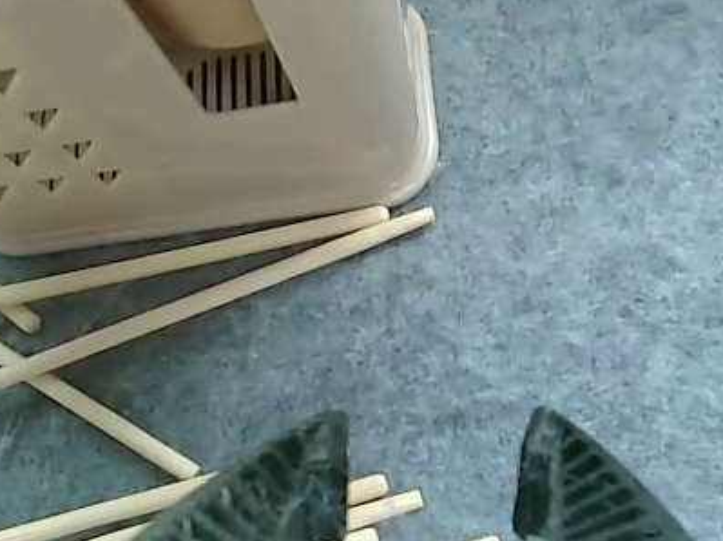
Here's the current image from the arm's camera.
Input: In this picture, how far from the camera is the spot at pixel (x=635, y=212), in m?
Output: 0.223 m
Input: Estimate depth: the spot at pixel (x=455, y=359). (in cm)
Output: 21.8 cm
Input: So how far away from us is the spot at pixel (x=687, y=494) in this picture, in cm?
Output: 19.6 cm
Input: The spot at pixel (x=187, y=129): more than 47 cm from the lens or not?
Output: Nope
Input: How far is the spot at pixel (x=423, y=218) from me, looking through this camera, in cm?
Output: 22.9 cm
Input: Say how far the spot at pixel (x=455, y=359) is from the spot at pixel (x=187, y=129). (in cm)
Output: 9.0 cm
